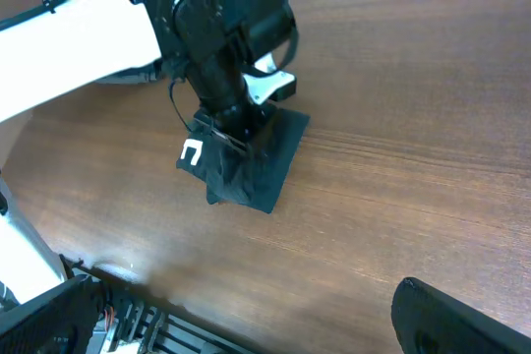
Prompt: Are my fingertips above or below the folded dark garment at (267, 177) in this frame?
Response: below

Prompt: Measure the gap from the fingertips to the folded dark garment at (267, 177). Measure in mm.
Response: 442 mm

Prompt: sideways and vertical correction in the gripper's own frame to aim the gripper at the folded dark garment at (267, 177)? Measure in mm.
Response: 35 mm to the right; 153 mm down

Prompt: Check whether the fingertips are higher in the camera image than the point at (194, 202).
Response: no

